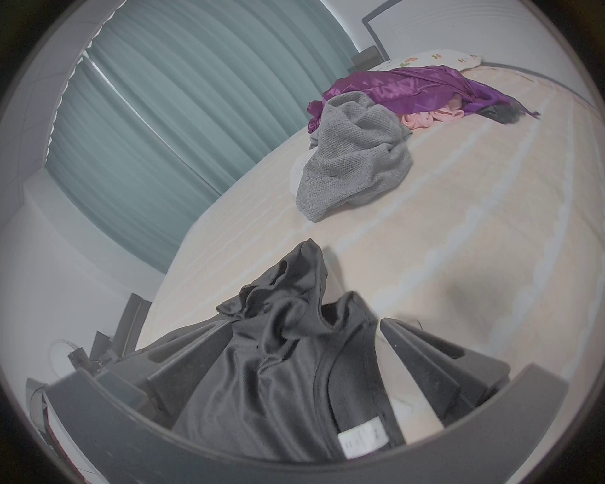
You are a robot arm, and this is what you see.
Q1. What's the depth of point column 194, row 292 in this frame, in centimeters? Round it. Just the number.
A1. 36

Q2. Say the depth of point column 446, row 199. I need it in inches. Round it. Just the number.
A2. 5

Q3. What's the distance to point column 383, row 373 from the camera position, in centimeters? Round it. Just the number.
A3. 9

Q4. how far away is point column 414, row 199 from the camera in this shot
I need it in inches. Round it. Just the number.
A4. 6

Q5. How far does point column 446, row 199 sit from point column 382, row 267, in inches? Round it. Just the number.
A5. 4

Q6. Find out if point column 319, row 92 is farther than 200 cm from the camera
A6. No.

